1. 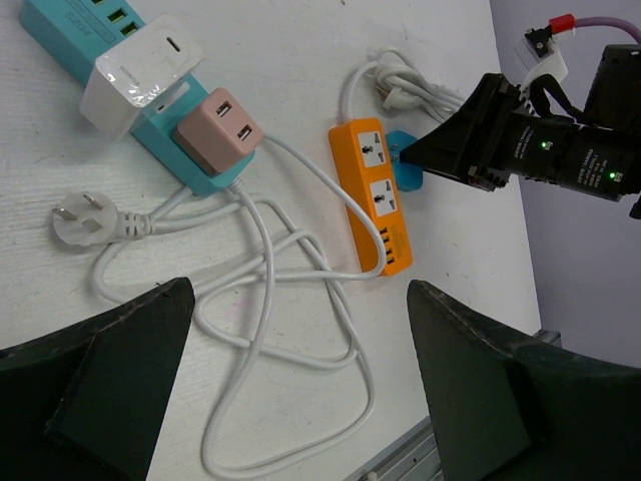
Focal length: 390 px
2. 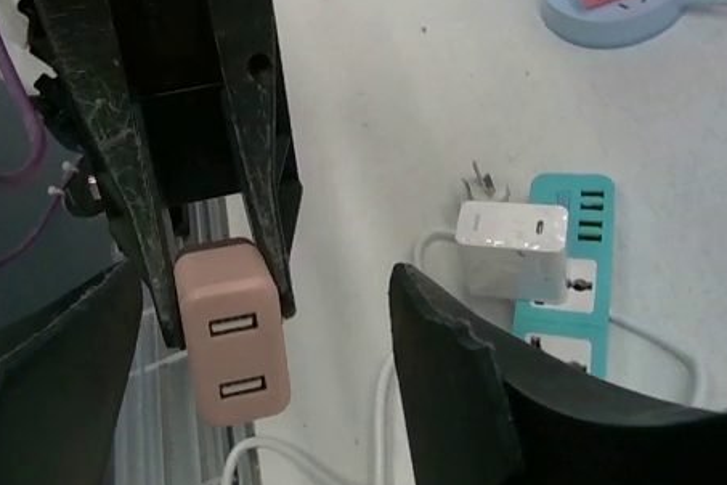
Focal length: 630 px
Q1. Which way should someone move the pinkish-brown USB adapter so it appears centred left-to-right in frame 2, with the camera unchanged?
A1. right

